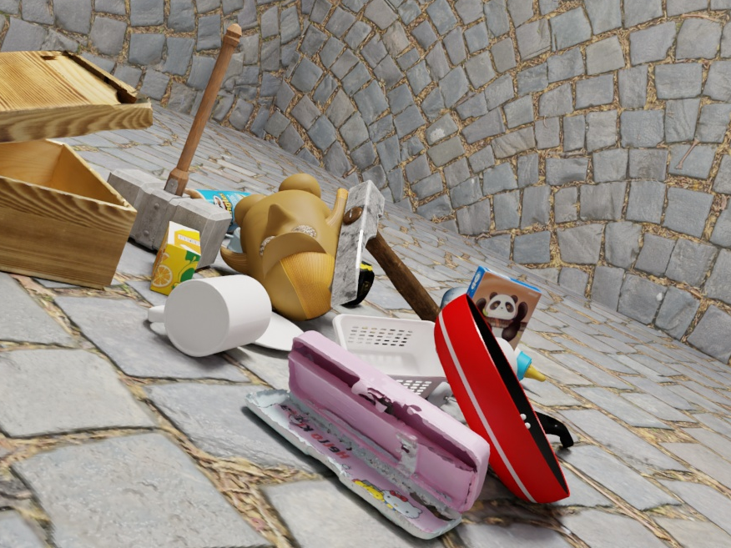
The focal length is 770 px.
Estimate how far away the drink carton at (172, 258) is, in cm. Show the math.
Edge pixels: (188, 227), (165, 295)
Physical size across the view ≈ 8.6 cm
Size in pixels = √((188 - 165)² + (295 - 227)²) = 72 px
Distance from the camera = focal length × physical size / size in pixels = 770 × 8.6 / 72 = 92.0 cm
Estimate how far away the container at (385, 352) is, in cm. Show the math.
Edge pixels: (335, 315), (444, 384)
Physical size across the view ≈ 13.8 cm
Size in pixels = √((444 - 335)² + (384 - 315)²) = 129 px
Distance from the camera = focal length × physical size / size in pixels = 770 × 13.8 / 129 = 82.4 cm
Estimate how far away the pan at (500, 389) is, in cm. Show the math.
Edge pixels: (435, 322), (566, 498)
Physical size across the view ≈ 22.8 cm
Size in pixels = √((566 - 435)² + (498 - 322)²) = 219 px
Distance from the camera = focal length × physical size / size in pixels = 770 × 22.8 / 219 = 80.2 cm
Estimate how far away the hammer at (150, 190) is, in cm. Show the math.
Edge pixels: (227, 27), (213, 262)
Physical size across the view ≈ 31.5 cm
Size in pixels = √((227 - 213)² + (262 - 27)²) = 235 px
Distance from the camera = focal length × physical size / size in pixels = 770 × 31.5 / 235 = 103.2 cm
